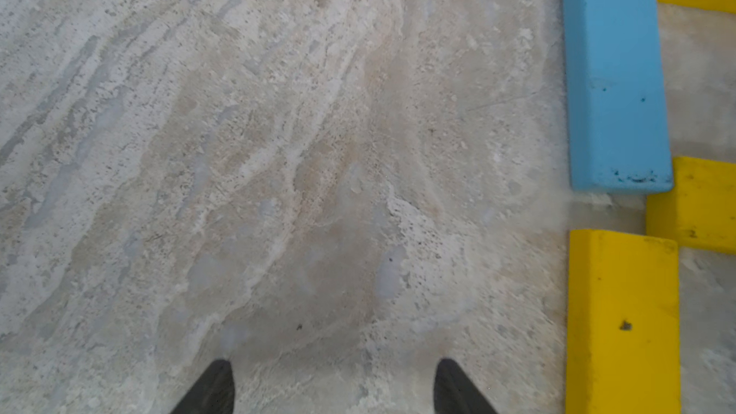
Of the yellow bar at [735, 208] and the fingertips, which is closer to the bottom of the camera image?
the fingertips
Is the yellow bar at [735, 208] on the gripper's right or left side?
right
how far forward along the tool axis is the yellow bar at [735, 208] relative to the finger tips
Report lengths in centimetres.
4.7
